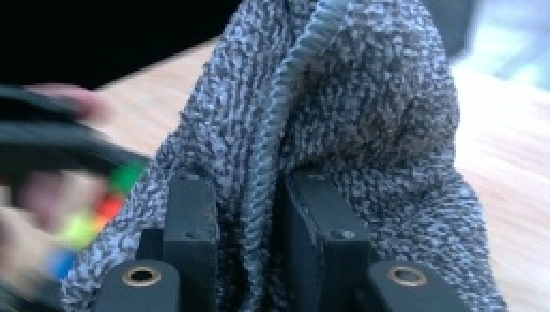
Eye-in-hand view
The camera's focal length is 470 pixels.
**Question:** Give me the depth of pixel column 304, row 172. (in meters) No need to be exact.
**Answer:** 0.10

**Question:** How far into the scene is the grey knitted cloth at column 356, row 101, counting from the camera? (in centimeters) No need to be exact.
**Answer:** 10

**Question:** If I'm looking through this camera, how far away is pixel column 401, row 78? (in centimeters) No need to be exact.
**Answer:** 10

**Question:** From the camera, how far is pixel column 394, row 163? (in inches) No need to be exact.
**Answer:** 4

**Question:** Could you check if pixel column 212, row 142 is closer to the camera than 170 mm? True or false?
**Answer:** True

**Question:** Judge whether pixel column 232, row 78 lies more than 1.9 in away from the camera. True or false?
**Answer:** True

